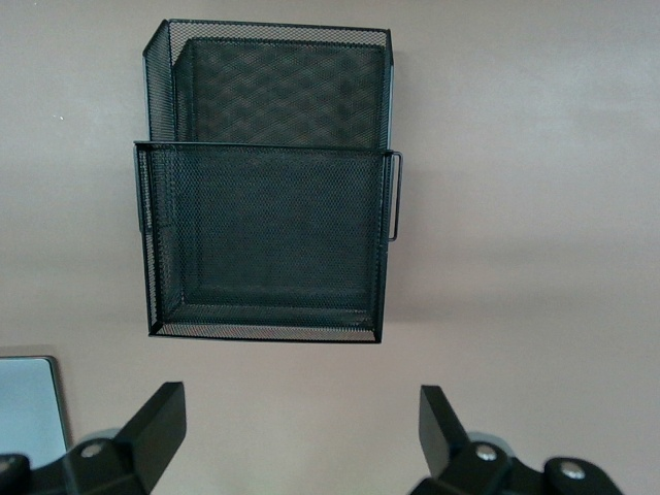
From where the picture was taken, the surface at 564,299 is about 0.568 m away.
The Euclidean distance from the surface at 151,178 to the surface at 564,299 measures 0.561 m.
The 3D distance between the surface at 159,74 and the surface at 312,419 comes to 0.506 m.
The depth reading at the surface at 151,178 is 0.404 m.
